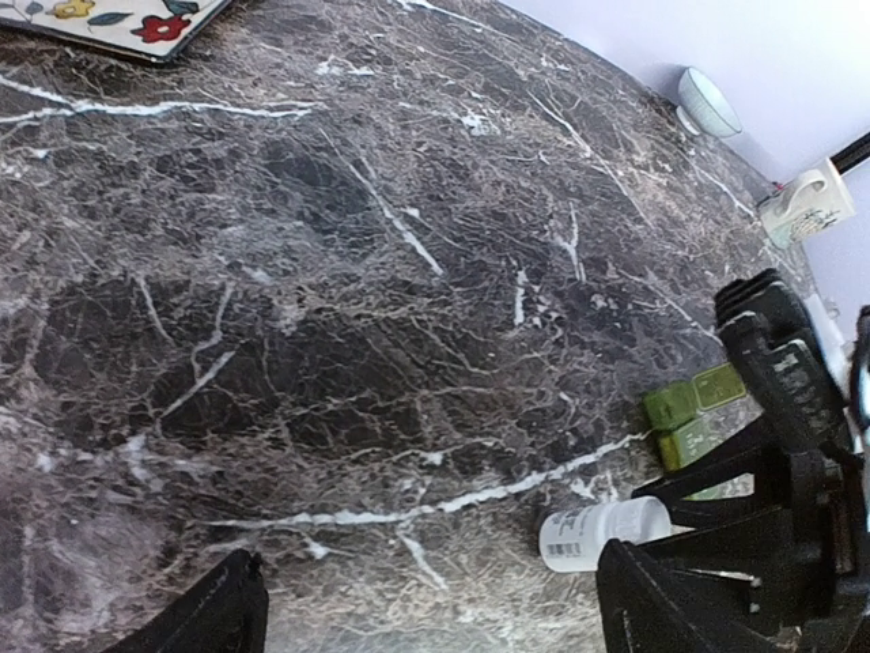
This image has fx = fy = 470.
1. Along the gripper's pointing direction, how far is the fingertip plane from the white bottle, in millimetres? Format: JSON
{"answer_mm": 74}
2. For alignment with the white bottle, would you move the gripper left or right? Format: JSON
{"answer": "right"}
